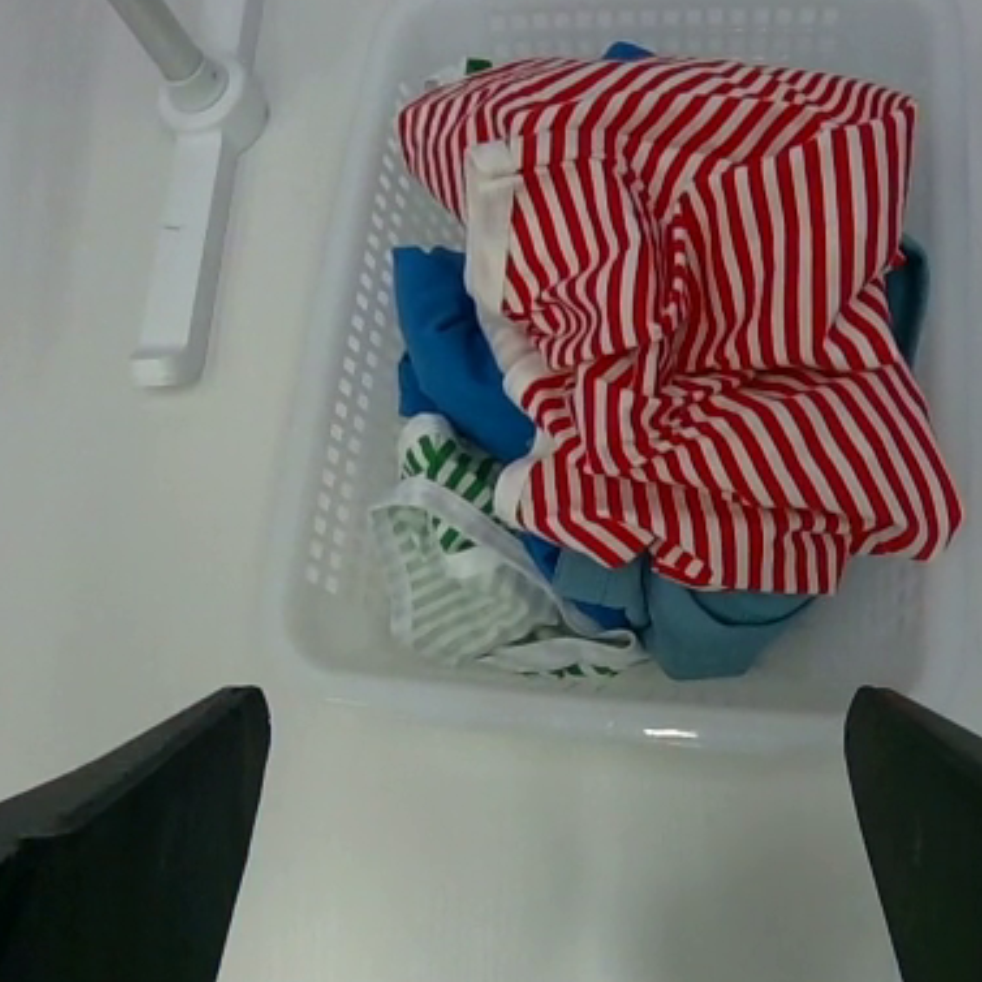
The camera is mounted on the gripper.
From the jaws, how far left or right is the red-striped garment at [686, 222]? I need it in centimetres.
right 4.4
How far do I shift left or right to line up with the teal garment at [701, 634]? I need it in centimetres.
right 5.6
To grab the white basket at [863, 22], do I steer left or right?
right
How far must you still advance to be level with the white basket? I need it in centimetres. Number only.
39.1
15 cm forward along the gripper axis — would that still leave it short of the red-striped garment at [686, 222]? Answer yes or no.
Yes.
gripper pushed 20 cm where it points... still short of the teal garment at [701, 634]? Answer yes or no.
No.
